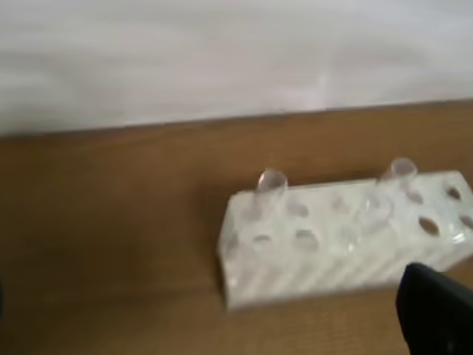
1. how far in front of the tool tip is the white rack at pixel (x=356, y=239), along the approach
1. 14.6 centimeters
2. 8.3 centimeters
1
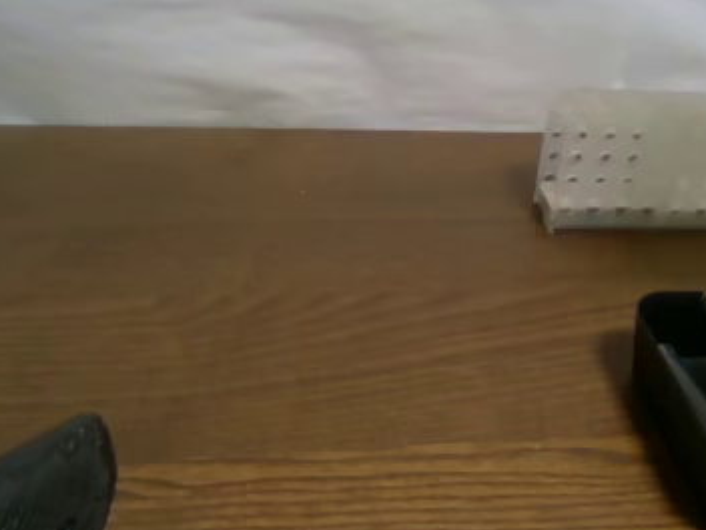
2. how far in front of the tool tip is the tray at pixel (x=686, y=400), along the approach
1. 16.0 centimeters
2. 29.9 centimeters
1
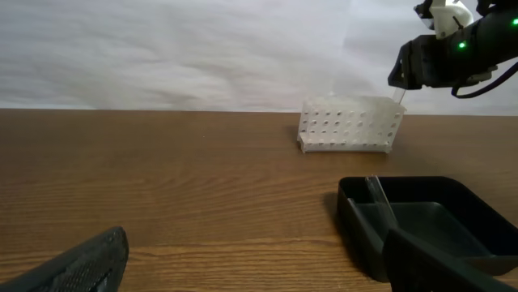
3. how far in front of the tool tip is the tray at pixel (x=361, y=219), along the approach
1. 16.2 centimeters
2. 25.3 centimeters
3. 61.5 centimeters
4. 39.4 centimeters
1
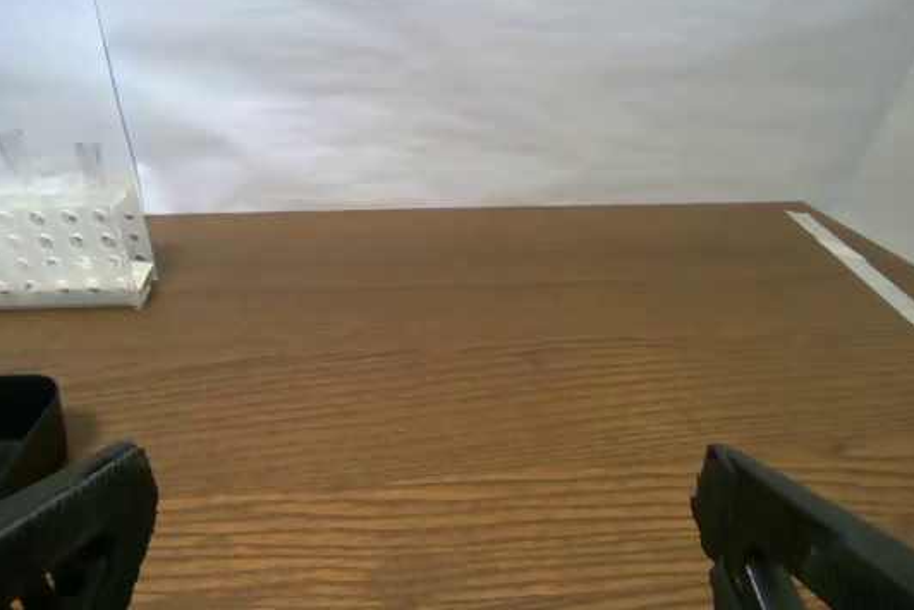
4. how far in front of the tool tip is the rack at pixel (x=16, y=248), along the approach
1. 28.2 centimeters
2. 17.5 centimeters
1
